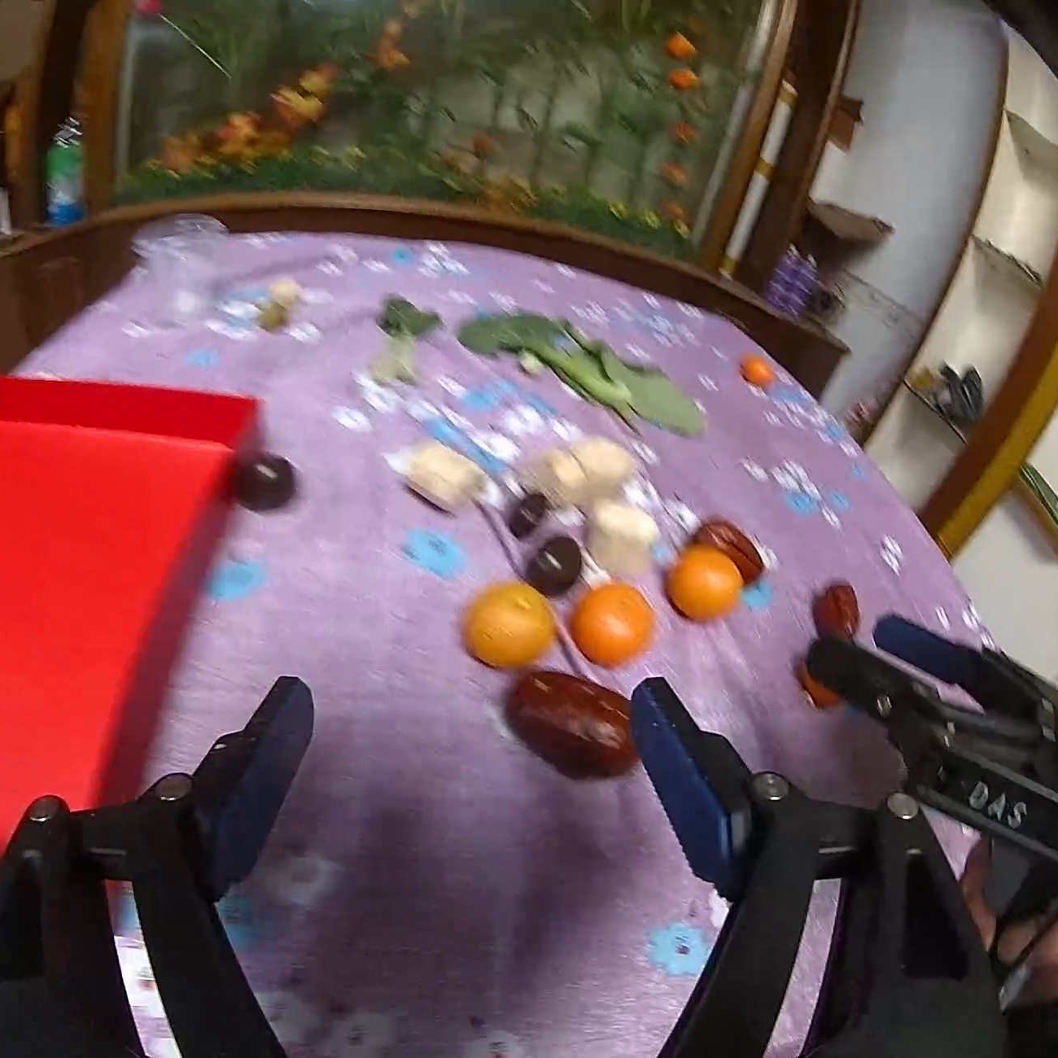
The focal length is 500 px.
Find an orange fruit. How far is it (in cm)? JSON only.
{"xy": [611, 626], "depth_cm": 18.3}
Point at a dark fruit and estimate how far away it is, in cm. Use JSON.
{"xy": [570, 721], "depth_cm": 15.0}
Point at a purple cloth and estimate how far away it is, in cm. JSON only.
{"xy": [439, 894], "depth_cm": 12.4}
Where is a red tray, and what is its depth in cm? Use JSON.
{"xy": [50, 538], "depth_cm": 16.9}
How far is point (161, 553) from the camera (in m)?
0.18
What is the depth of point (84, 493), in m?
0.19
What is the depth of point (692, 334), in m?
0.58
